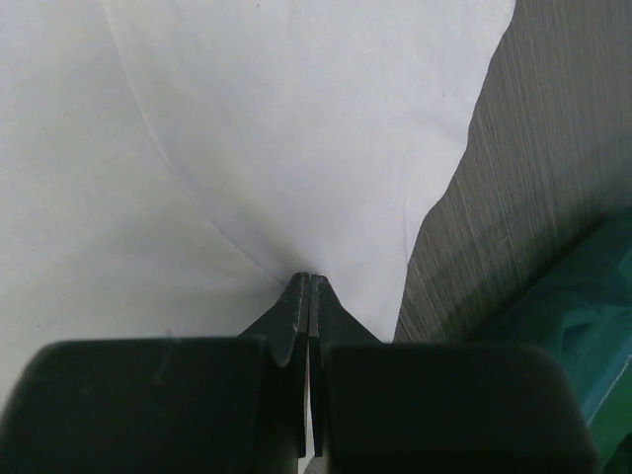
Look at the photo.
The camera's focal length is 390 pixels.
(1) If you measured straight from the surface at (554,70) to the surface at (146,241) with a ruler, what would you get?
Solution: 0.249 m
(2) The surface at (524,425) or the surface at (146,241): which one is farther away from the camera?
Solution: the surface at (146,241)
(3) i need the depth for the surface at (212,275)
Solution: 0.132 m
(4) Looking at this photo, what's the depth of the surface at (241,227)?
Solution: 0.136 m
(5) I want to know how far the surface at (51,116) is from the camera.
Solution: 0.098 m
